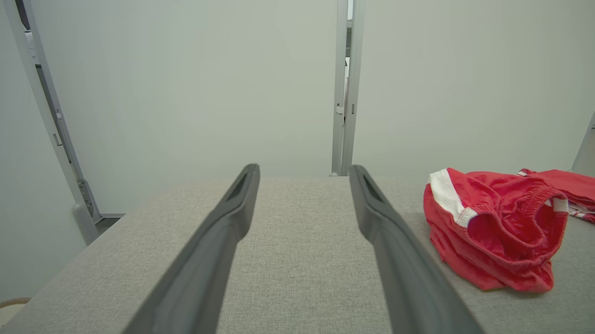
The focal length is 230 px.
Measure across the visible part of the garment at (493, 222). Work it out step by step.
Real size ≈ 14.8 cm
Endpoints: (488, 289), (498, 173)
Size in the image = √((498 - 488)² + (289 - 173)²) = 116 px
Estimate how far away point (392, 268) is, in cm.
6.7
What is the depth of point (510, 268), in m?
0.240
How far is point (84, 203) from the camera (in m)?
0.719
